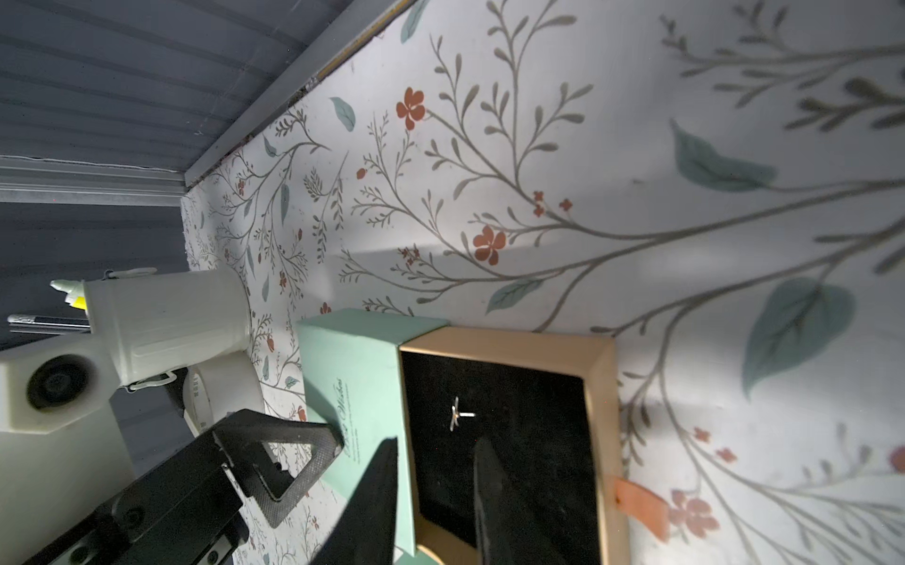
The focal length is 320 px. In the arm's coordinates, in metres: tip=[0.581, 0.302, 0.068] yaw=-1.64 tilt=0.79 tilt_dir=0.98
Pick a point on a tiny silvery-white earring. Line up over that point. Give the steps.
Tiny silvery-white earring: pixel (457, 415)
Spot straight below the gripper: (496, 416)
Gap right in the image: about -0.016 m
Gap up in the image: about -0.003 m
Image right, in the arm's axes = (cos(yaw), sin(yaw)) = (cos(-1.64), sin(-1.64)) = (-0.069, -0.998)
Image up, in the arm's axes = (-sin(yaw), cos(yaw)) = (0.998, -0.069)
Move = gap right * image right + gap up * image up = -0.016 * (-0.069, -0.998) + (-0.003) * (0.998, -0.069) = (-0.002, 0.016) m
Goal = tip + move = (0.581, 0.302) + (-0.002, 0.016) = (0.579, 0.318) m
Distance to move = sqrt((-0.002)^2 + 0.016^2) = 0.016 m
Lined up before the move (within 0.02 m)? 0.016 < 0.02, so yes
